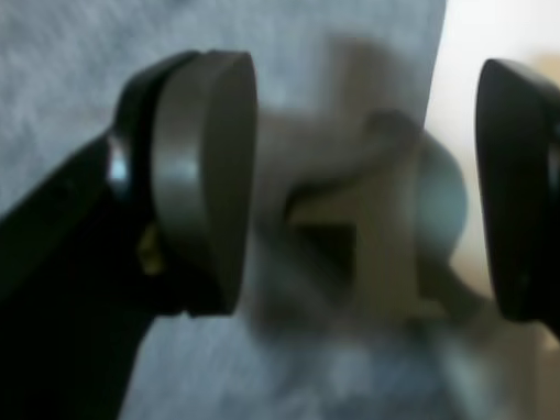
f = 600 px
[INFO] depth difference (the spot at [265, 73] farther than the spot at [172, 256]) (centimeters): 8.3
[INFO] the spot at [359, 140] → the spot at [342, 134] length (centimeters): 0.5
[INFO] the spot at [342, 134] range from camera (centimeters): 16.7
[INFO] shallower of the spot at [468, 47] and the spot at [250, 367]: spot at [468, 47]
